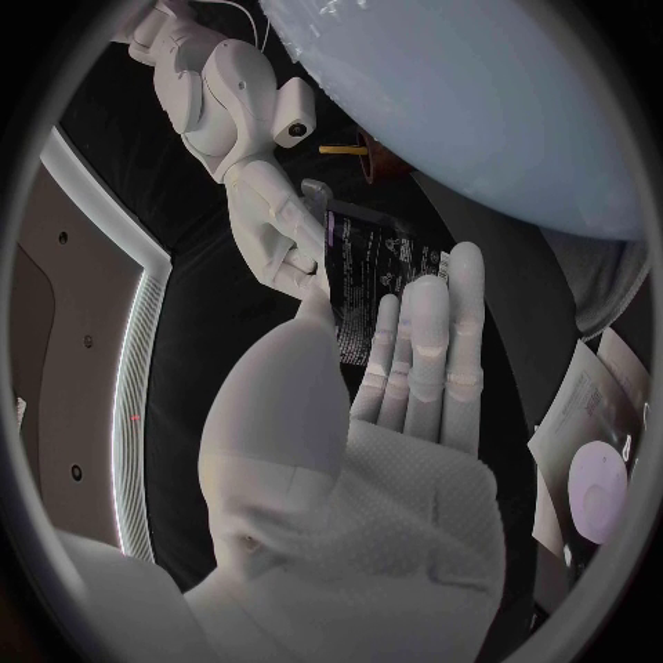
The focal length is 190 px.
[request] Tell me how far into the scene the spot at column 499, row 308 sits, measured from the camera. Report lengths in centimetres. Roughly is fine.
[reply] approx. 20cm
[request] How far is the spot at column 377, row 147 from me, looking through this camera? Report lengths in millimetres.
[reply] approx. 229mm
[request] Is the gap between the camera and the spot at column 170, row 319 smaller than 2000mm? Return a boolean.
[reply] true
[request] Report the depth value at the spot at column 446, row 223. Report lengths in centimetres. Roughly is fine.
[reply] approx. 26cm
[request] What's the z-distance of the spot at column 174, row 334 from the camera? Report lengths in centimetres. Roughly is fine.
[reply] approx. 86cm
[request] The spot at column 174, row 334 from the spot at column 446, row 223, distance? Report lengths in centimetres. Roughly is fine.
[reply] approx. 127cm
